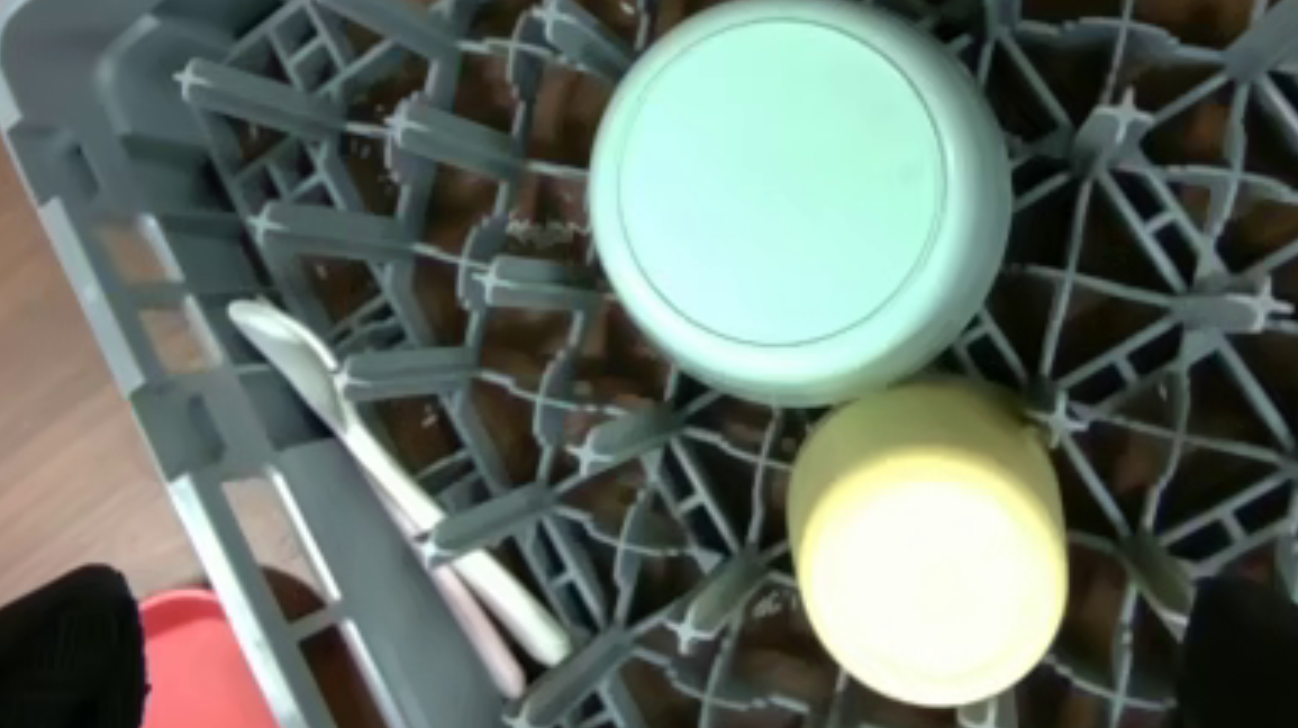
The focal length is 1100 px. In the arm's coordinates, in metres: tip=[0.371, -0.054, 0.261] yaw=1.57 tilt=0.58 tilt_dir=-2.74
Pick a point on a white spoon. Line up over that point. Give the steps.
White spoon: at (284, 342)
Spot straight below the gripper: (842, 446)
Error right in the image ≈ -0.184 m
Error up in the image ≈ 0.024 m
Image right, in the arm's axes = (cos(yaw), sin(yaw)) = (cos(1.57), sin(1.57)) = (0.001, 1.000)
Image up, in the arm's axes = (-sin(yaw), cos(yaw)) = (-1.000, 0.001)
Move = error right × image right + error up × image up = -0.184 × (0.001, 1.000) + 0.024 × (-1.000, 0.001) = (-0.024, -0.184) m
Goal = tip + move = (0.371, -0.054) + (-0.024, -0.184) = (0.347, -0.238) m
Distance to move = √((-0.024)² + (-0.184)²) = 0.186 m
Already lined up (within 0.02 m)? 0.186 ≥ 0.02, so no
